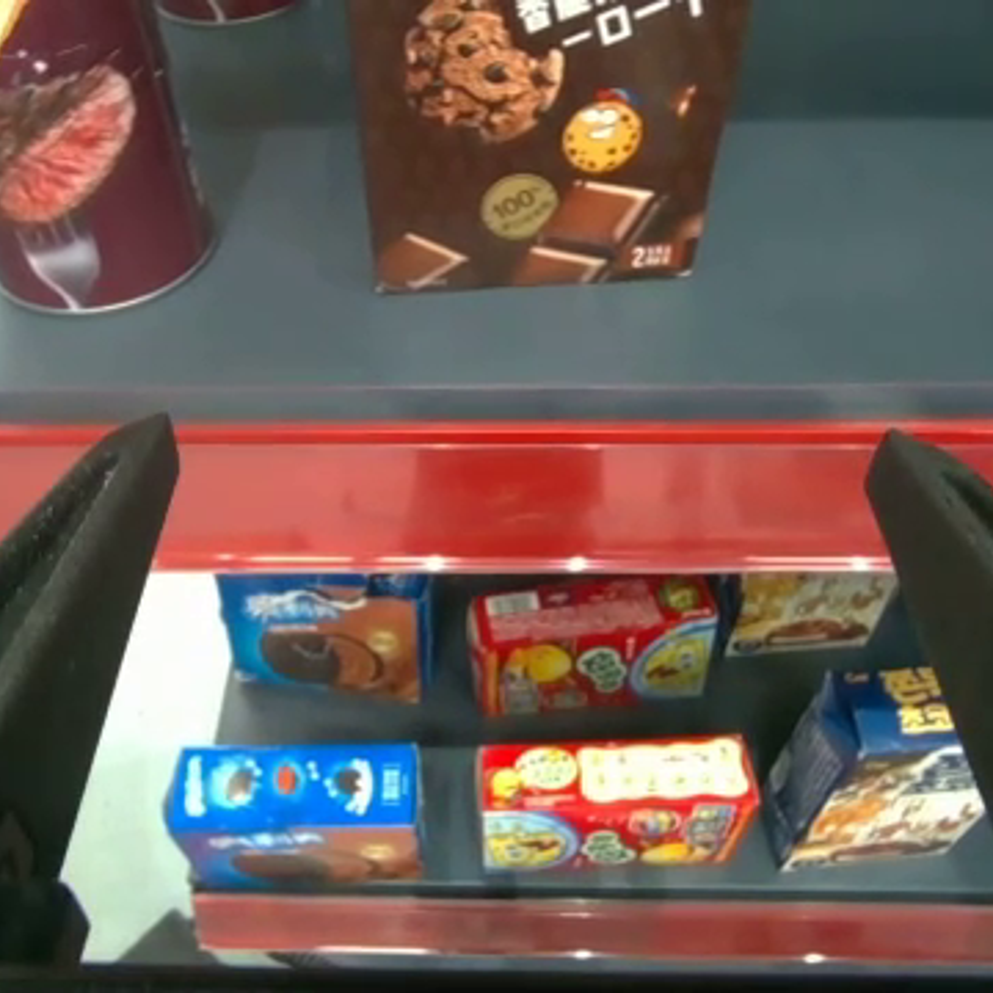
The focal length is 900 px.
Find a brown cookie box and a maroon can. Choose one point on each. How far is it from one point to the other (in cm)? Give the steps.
Brown cookie box: at (478, 84), depth ≈ 20.1 cm
Maroon can: at (37, 73), depth ≈ 19.6 cm
Difference across the image ≈ 9.7 cm
Depth difference = 20.1 − 19.6 = 0.5 cm
Total distance = √(difference across the image² + depth difference²) = √(9.7² + 0.5²) = 9.7 cm
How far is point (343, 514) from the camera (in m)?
0.23
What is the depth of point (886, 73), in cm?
30.4
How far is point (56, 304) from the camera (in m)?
0.24
